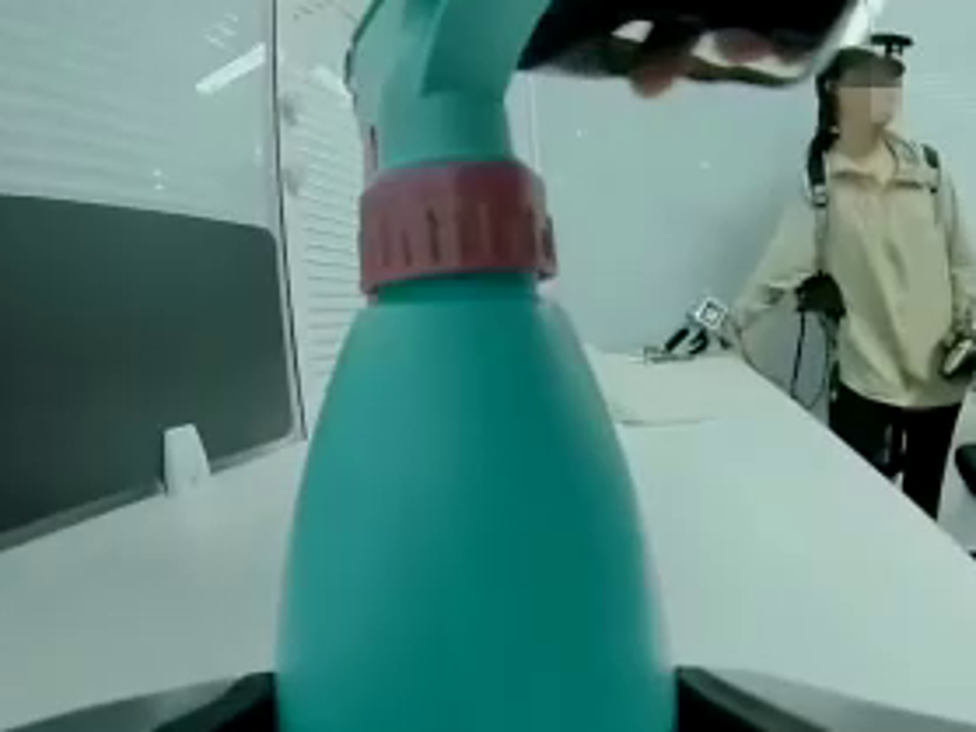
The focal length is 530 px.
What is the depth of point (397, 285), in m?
0.070
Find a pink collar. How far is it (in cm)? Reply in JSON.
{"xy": [456, 222], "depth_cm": 6.7}
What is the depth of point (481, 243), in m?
0.068
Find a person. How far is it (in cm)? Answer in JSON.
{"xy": [886, 267], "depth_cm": 106.7}
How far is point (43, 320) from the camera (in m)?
0.317
